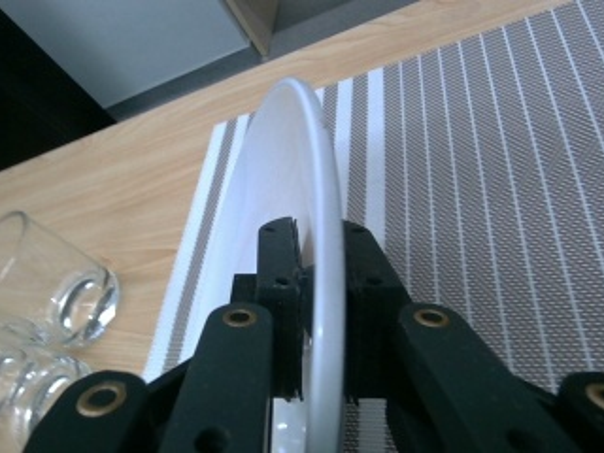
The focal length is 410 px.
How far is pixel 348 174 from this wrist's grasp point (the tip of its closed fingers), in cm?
15.1

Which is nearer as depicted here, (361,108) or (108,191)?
(361,108)

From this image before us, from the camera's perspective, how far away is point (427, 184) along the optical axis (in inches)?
8.93

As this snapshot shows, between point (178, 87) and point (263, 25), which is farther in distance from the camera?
point (178, 87)

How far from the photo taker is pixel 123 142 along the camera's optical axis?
1.381 ft

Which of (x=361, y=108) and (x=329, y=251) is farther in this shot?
(x=361, y=108)

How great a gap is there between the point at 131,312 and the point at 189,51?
4.919ft

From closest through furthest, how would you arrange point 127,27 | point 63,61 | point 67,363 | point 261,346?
point 261,346, point 67,363, point 127,27, point 63,61

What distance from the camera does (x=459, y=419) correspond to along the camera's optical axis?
0.05m

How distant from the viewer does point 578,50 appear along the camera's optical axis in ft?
0.75

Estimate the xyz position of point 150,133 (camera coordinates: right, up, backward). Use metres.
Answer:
(-0.153, 0.094, -0.402)

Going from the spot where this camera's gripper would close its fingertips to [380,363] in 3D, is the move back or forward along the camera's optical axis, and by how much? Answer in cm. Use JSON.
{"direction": "back", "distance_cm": 3.2}

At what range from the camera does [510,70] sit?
9.50 inches

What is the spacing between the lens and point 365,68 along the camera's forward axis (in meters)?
0.30

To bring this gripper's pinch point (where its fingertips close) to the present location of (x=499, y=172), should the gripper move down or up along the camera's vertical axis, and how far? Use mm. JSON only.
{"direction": "up", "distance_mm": 35}

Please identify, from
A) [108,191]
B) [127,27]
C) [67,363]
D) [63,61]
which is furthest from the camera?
[63,61]

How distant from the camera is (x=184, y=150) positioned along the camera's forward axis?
35.7 cm

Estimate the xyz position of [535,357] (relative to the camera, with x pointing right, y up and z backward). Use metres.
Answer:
(0.090, -0.051, -0.164)

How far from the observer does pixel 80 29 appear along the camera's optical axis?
146.7cm

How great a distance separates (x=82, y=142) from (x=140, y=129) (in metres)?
0.11

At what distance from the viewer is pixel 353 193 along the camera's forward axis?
246mm

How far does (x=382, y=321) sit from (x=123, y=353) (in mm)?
237

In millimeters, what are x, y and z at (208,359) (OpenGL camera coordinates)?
(-14, -20, -61)

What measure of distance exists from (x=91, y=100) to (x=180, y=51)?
39.8 centimetres

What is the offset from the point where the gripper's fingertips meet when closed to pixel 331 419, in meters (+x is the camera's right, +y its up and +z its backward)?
(0.004, -0.022, 0.048)

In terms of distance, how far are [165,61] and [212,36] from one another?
0.769 ft

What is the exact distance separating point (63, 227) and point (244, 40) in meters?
1.32
